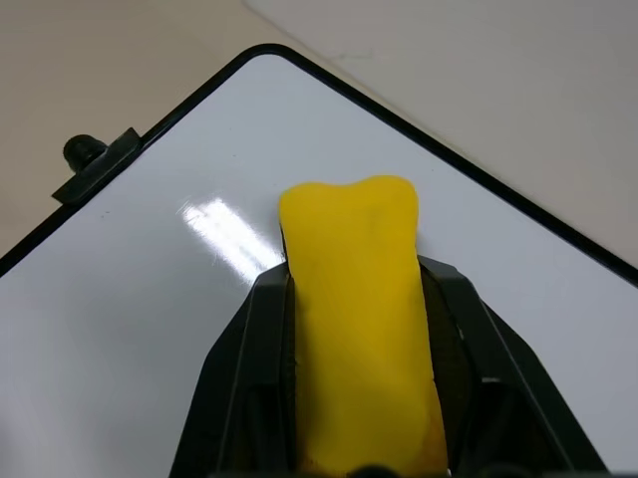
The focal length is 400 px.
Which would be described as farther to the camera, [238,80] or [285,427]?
[238,80]

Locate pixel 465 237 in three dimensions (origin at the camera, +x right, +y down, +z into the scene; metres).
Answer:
(0.043, 0.000, 0.113)

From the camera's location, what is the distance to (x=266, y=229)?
118 millimetres

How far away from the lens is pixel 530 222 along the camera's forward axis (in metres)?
0.114

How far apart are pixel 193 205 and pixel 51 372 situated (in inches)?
2.32

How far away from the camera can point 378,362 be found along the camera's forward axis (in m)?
0.080

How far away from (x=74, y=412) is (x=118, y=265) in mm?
40

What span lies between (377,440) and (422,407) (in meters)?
0.011

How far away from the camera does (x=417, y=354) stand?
8.0cm

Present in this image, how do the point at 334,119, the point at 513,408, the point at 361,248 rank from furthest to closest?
the point at 334,119
the point at 361,248
the point at 513,408

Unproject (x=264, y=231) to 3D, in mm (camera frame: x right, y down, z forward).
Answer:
(-15, -2, 118)

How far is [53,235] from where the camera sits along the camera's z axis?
118mm

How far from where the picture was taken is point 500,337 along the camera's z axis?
0.229 feet

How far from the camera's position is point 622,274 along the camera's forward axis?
106mm

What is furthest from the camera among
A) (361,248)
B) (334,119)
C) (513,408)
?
(334,119)

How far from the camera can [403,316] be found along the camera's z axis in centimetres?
8.5

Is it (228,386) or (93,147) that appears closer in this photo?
(228,386)

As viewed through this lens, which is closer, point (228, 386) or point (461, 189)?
point (228, 386)

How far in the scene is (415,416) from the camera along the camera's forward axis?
0.246 feet

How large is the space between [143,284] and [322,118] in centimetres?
7.6

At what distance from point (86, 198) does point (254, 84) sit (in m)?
0.066

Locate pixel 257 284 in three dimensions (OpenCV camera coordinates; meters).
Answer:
(-0.012, 0.010, 0.086)

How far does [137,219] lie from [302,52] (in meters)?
0.093
